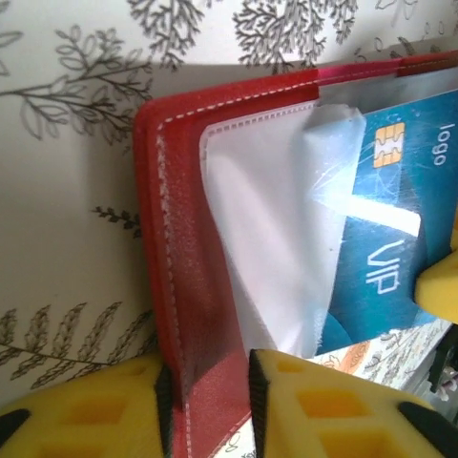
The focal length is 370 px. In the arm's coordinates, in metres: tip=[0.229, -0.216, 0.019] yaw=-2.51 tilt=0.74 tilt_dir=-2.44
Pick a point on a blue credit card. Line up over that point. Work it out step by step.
Blue credit card: at (412, 190)
Going straight down, the gripper lands at: (212, 365)
Gap right in the image ≈ 0.066 m
Gap up in the image ≈ 0.036 m
Image right, in the arm's axes = (cos(yaw), sin(yaw)) = (cos(-2.51), sin(-2.51)) = (-0.807, -0.590)
Image up, in the arm's axes = (-sin(yaw), cos(yaw)) = (0.590, -0.807)
Move = gap right × image right + gap up × image up = 0.066 × (-0.807, -0.590) + 0.036 × (0.590, -0.807) = (-0.032, -0.068) m
New position = tip + move = (0.229, -0.216) + (-0.032, -0.068) = (0.197, -0.284) m
Length of the move = √((-0.032)² + (-0.068)²) = 0.075 m
Lined up before the move (within 0.02 m)? 0.075 ≥ 0.02, so no
